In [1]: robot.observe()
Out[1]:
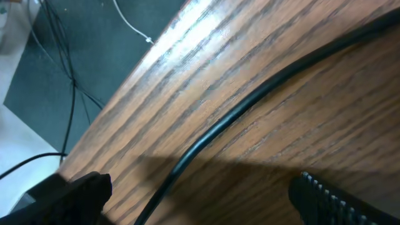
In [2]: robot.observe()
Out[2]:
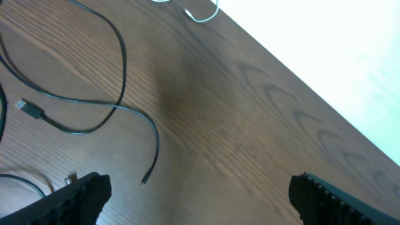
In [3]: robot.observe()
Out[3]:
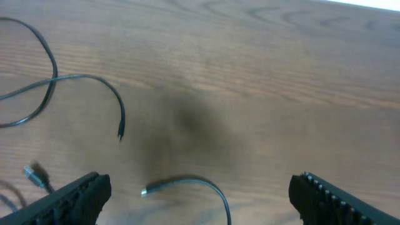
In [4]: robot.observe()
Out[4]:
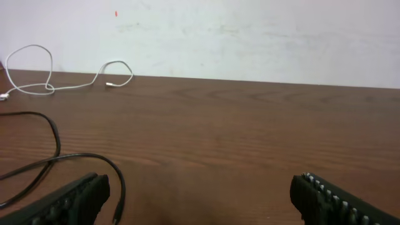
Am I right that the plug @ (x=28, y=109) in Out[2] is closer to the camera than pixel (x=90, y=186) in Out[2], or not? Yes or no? no
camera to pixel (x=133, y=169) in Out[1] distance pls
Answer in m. 0.116
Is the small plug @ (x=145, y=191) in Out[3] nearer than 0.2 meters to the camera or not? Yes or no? no
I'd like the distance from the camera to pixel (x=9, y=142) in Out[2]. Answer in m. 0.318
